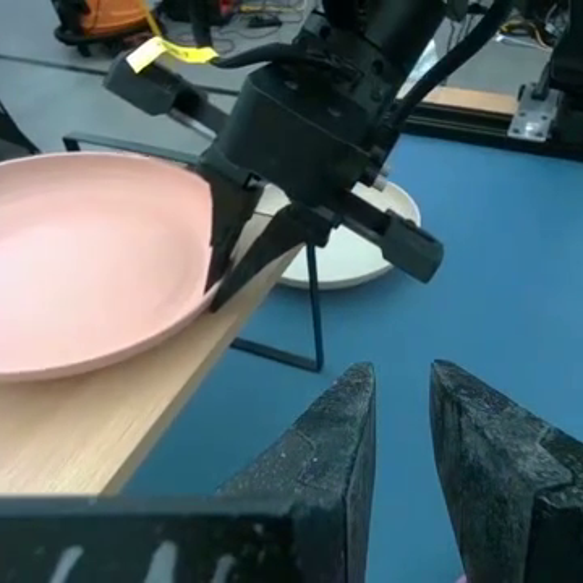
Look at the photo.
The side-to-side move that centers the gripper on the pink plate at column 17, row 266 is 21cm to the left.
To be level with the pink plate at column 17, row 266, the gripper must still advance 20cm.
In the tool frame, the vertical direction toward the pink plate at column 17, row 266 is down.
